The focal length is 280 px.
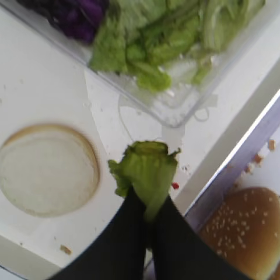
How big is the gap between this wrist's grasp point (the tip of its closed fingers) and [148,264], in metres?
0.183

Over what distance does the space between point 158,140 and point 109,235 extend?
0.180 meters

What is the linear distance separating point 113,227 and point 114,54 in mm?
145

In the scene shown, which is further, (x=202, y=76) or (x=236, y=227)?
(x=202, y=76)

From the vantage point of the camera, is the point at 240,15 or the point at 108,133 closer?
the point at 240,15

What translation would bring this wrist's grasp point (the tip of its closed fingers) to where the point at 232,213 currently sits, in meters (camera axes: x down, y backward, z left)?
(0.025, -0.089, -0.064)

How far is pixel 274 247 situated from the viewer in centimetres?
18.0

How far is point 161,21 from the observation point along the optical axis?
20.3 cm

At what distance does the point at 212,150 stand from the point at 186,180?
3.8 centimetres

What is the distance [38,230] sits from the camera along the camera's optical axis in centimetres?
29.9

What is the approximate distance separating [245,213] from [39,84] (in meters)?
0.199

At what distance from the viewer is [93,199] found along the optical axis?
0.282 meters

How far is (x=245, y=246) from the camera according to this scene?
185mm

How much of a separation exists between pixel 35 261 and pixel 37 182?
0.312ft

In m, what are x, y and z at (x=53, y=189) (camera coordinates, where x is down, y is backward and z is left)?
(0.046, -0.267, 0.079)

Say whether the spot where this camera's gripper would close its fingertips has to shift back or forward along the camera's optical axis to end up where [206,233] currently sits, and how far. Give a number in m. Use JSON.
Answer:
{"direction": "forward", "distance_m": 0.097}

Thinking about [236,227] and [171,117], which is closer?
[236,227]

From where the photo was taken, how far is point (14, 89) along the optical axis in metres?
0.259

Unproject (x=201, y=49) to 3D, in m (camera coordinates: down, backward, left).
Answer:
(-0.069, -0.215, -0.047)

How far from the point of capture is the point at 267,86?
230 mm

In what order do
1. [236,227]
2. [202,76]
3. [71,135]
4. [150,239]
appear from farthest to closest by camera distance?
[71,135] → [202,76] → [236,227] → [150,239]

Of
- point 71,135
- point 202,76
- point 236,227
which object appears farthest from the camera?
point 71,135

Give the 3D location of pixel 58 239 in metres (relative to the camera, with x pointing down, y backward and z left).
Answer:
(0.101, -0.299, 0.084)

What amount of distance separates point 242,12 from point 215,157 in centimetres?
12.1

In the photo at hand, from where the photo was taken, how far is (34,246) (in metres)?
0.305

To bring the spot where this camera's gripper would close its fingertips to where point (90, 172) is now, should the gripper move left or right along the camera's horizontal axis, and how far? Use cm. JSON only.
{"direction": "left", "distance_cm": 4.8}

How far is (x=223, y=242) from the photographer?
19.8cm
